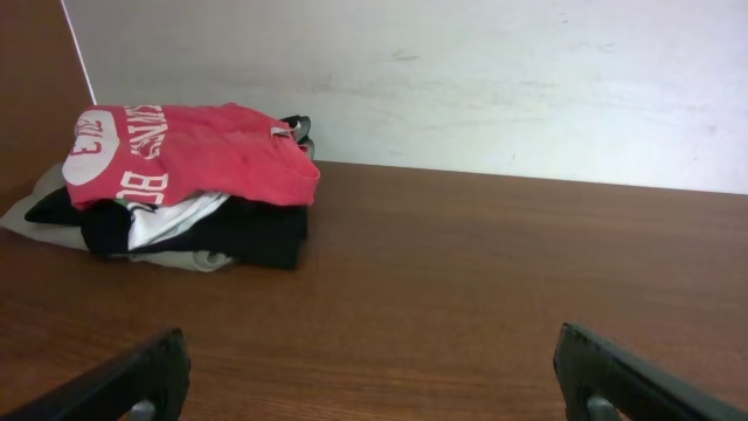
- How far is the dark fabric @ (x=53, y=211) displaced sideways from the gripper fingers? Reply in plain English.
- The side offset from the fingertips to the dark fabric @ (x=53, y=211) works out to 33.2 cm left.
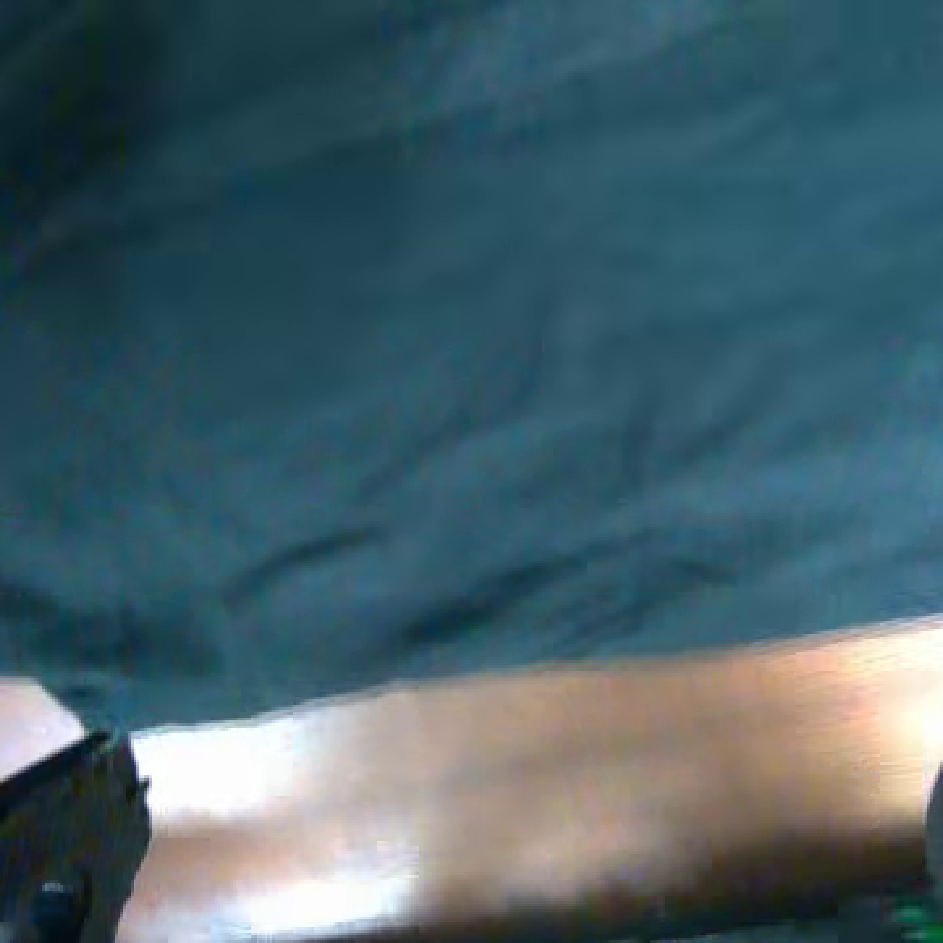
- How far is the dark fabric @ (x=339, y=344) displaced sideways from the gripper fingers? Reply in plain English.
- The side offset from the fingertips to the dark fabric @ (x=339, y=344) works out to 7.5 cm left.
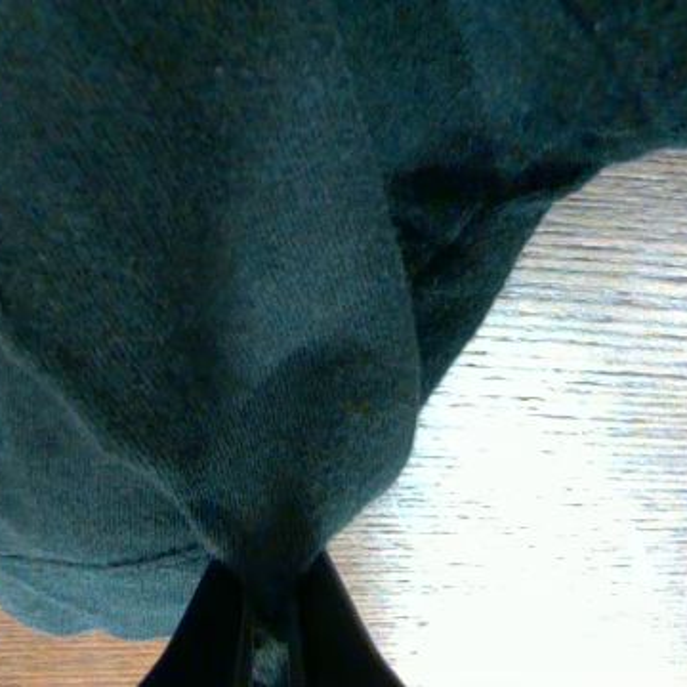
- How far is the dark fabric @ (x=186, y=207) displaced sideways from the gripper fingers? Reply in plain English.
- The side offset from the fingertips to the dark fabric @ (x=186, y=207) works out to 1.1 cm left.
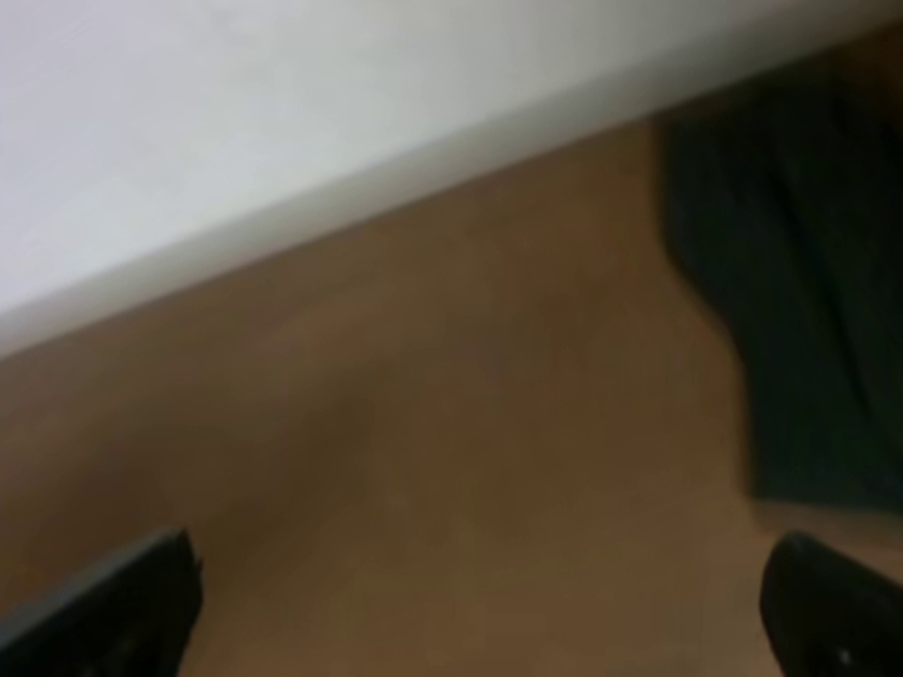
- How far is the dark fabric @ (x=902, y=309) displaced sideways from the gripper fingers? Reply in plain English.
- The side offset from the fingertips to the dark fabric @ (x=902, y=309) works out to 25.8 cm right.
